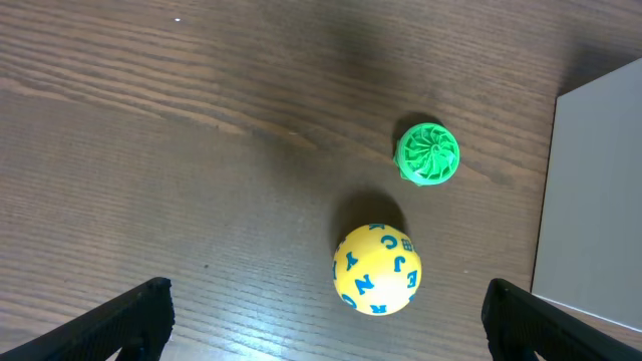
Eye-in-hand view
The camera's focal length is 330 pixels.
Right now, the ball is 13.0 centimetres from the gripper tips.
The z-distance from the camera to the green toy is 26.3 centimetres.
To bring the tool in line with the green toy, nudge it right.
